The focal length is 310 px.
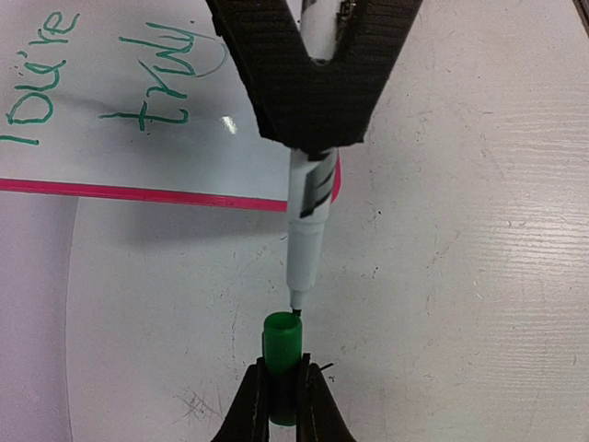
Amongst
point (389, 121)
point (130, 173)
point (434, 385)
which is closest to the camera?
point (130, 173)

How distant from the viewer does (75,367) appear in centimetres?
42.2

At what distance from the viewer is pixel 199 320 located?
28.3 cm

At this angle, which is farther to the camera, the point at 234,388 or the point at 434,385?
the point at 234,388

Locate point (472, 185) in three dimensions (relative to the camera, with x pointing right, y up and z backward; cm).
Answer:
(12.4, 2.0, -18.3)

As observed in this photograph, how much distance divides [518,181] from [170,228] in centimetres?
32.3

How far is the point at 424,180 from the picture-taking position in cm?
20.1

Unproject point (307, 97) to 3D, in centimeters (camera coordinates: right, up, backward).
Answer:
(0.4, 2.0, -5.1)

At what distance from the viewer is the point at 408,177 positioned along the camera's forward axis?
0.208 meters

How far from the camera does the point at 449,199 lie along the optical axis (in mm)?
191

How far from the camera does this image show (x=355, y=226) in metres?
0.222

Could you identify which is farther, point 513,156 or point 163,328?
point 163,328

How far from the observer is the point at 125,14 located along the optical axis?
164 mm

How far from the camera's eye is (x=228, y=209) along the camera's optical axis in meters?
0.286

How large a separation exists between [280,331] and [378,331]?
0.142 m

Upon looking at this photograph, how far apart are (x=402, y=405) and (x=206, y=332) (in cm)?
18.4

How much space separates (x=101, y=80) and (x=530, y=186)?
27.6 cm

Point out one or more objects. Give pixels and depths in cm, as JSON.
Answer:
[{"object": "mid-table whiteboard", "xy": [84, 152], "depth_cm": 14.2}]
